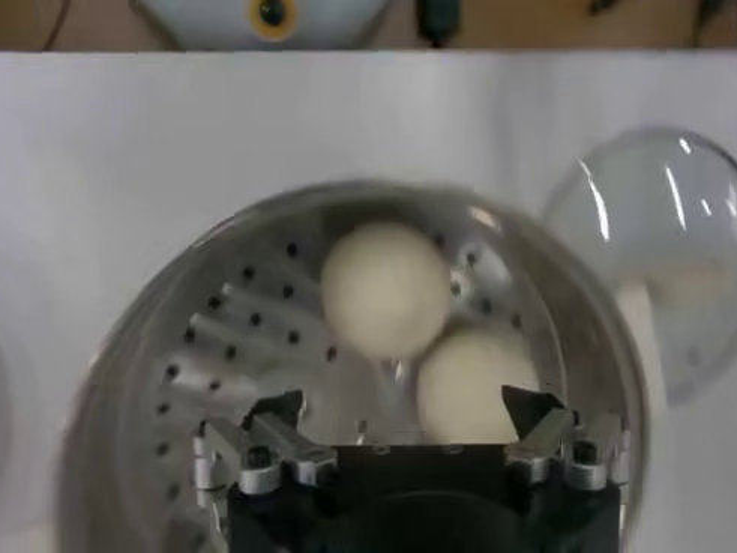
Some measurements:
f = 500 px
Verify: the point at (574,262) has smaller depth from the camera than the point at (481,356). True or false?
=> true
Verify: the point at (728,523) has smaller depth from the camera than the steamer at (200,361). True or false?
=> false
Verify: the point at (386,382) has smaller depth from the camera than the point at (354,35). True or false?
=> true
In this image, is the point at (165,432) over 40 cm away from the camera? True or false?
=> false
